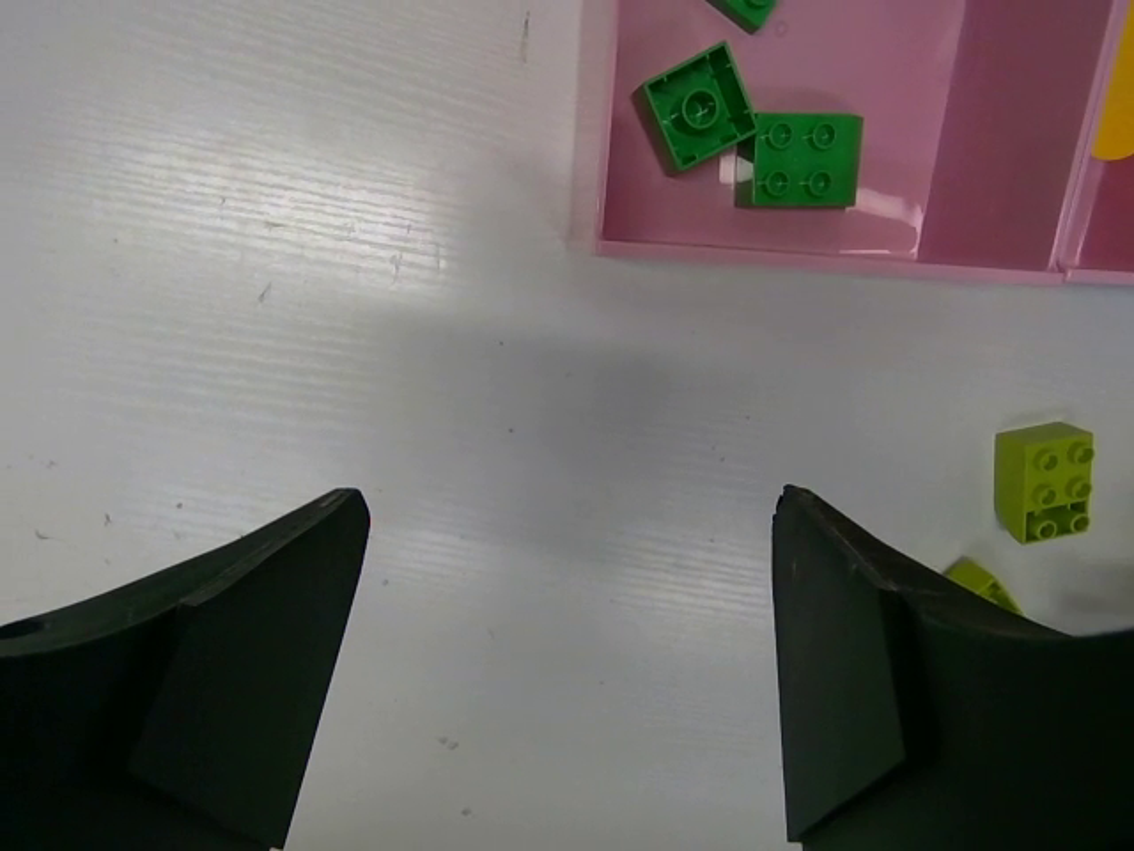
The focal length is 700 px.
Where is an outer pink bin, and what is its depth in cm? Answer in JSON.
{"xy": [978, 93], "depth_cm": 25.1}
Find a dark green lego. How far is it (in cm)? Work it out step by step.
Position in the image: (805, 155)
Endpoints: (800, 114), (800, 206)
Size in pixels = 206 - 114 = 92 px
Real size ~ 3.1 cm
Depth = focal length * real size / size in pixels = 700 * 3.1 / 92 = 23.6 cm
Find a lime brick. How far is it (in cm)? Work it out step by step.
Position in the image: (1046, 461)
Endpoints: (1044, 426), (1044, 539)
Size in pixels = 539 - 426 = 113 px
Real size ~ 5.1 cm
Depth = focal length * real size / size in pixels = 700 * 5.1 / 113 = 31.6 cm
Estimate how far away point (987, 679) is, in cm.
6.0
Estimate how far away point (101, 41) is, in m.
0.232
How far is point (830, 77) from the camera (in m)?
0.260
